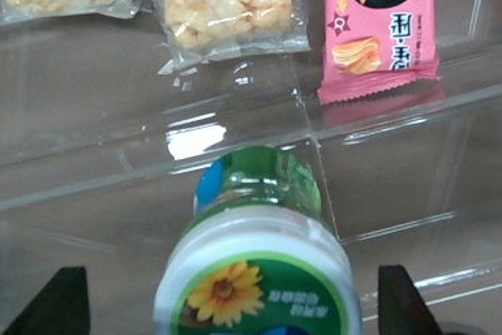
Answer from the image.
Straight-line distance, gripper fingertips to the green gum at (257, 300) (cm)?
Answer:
Around 2.9 centimetres, I'd say.
